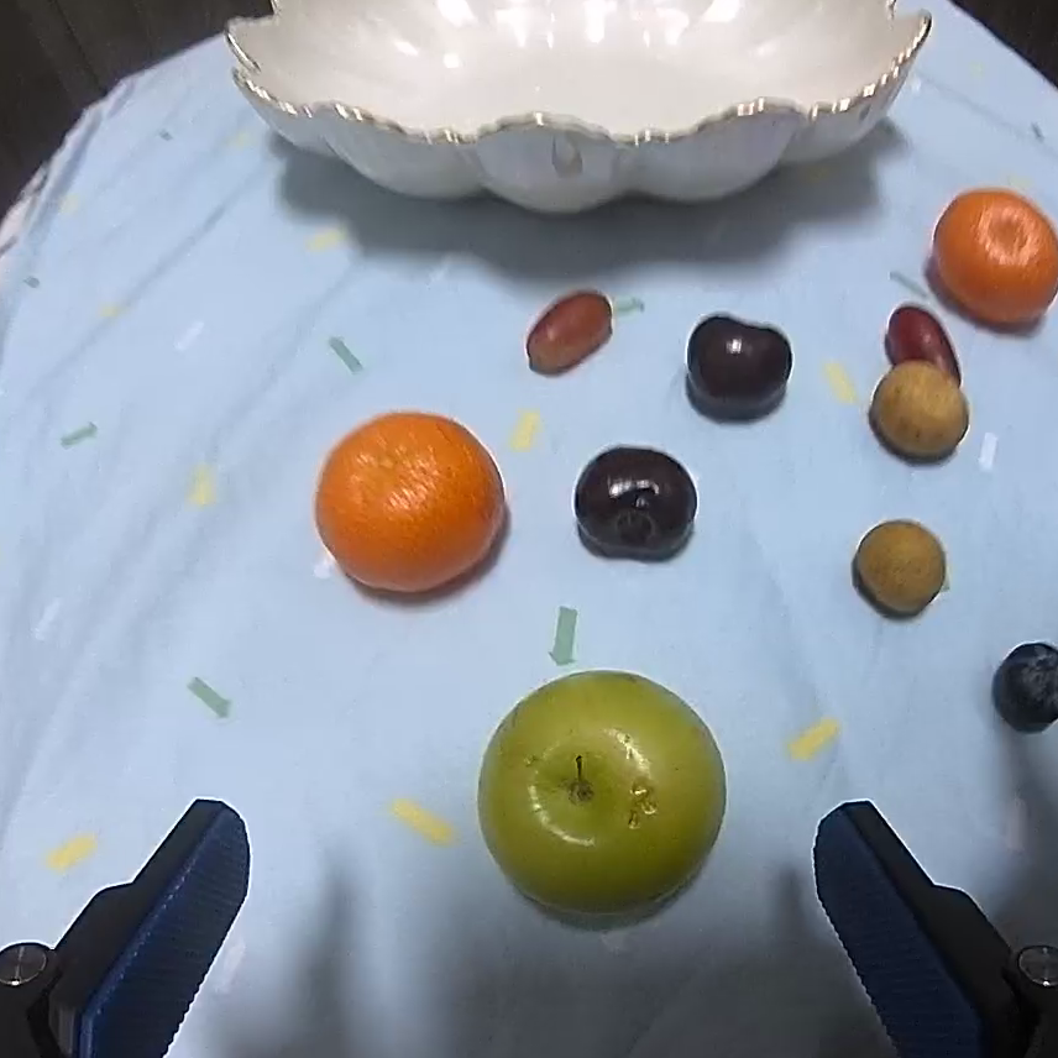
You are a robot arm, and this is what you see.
Prompt: Point to the green apple. Not visible? Then just say null.
Response: <600, 794>

Prompt: At which pixel can you see a light blue cloth, and how far away, in millimetres? Not visible? Then just say null.
Response: <294, 701>, 187 millimetres

Prompt: How far away from the viewer does the blueberry sit? Not visible? Then just say null.
Response: Approximately 157 millimetres

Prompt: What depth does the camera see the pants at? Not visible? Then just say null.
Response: null

